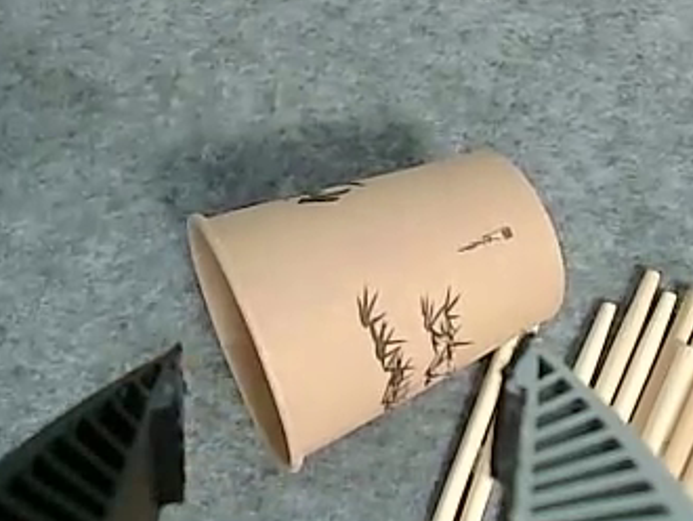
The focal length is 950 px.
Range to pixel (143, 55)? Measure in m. 0.328 m
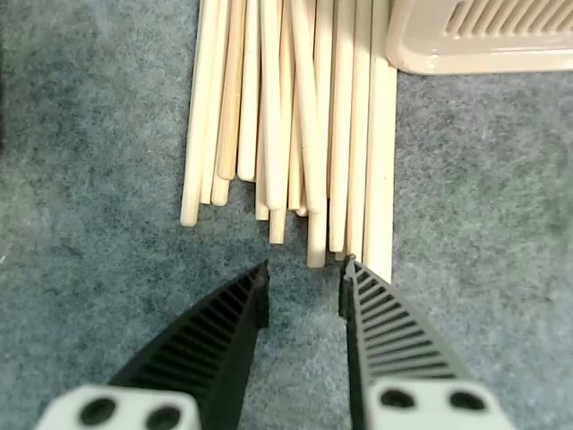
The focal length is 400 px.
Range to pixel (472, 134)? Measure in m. 0.131 m
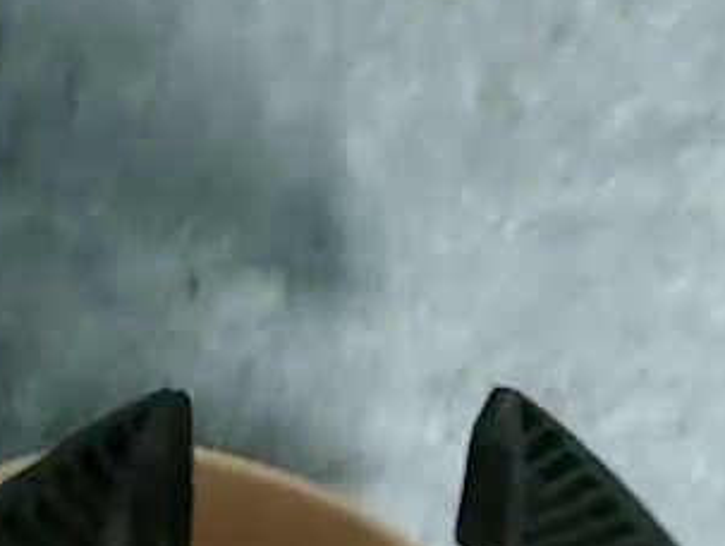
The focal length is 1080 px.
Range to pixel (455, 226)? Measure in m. 0.144 m
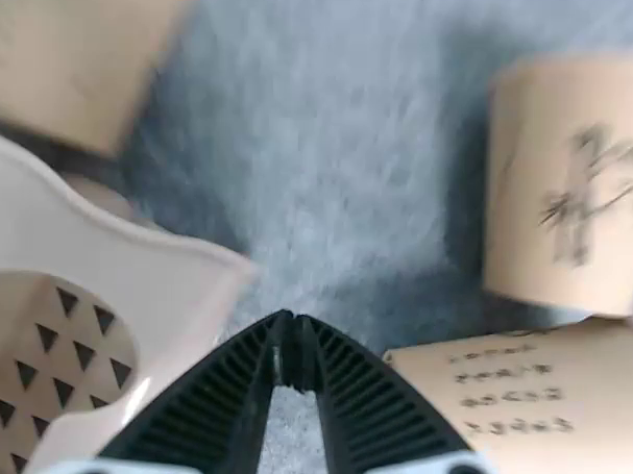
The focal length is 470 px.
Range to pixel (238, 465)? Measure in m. 0.085 m
